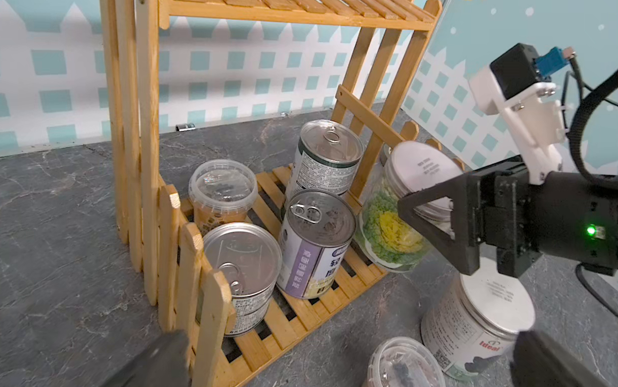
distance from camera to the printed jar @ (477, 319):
32.5 centimeters.
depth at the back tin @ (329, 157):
36.1 centimeters.
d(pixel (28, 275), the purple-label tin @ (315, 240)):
26.6 centimeters.
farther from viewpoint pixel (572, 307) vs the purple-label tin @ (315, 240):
Pixel (572, 307).
